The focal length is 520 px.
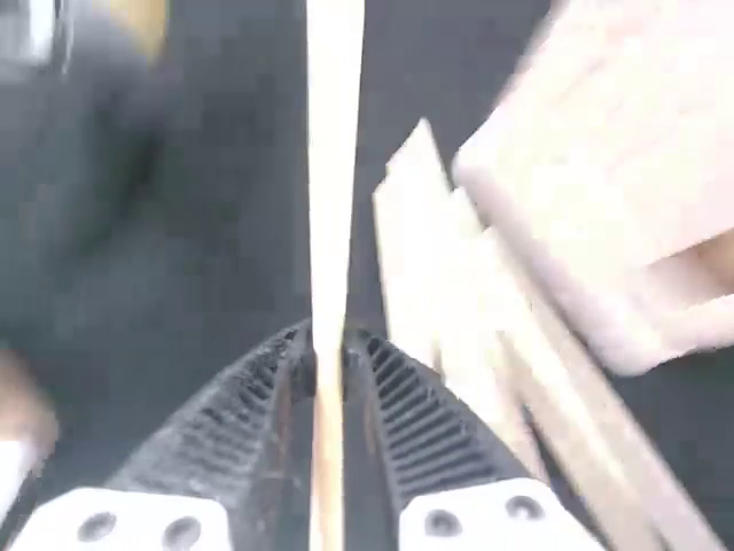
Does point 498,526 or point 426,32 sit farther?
point 426,32

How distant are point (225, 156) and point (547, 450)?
0.661ft

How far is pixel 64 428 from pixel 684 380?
0.277 meters

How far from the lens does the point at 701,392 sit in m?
0.246

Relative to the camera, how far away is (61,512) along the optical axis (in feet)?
0.237

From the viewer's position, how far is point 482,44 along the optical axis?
11.03 inches

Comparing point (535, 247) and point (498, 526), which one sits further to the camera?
point (535, 247)

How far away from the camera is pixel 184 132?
0.830 feet

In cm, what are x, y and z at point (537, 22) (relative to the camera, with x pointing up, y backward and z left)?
(13.4, -28.7, -9.7)

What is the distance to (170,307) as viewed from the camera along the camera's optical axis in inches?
9.18

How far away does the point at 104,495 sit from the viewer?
0.247 feet

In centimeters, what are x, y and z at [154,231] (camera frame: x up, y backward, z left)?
(1.7, -24.0, 9.5)

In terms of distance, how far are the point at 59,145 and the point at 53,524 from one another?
0.729 feet

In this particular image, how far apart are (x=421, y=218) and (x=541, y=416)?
0.104 m

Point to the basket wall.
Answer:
(607, 194)

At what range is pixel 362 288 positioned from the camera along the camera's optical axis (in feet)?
0.797

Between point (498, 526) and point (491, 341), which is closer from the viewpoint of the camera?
point (498, 526)

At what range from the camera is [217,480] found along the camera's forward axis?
0.268ft
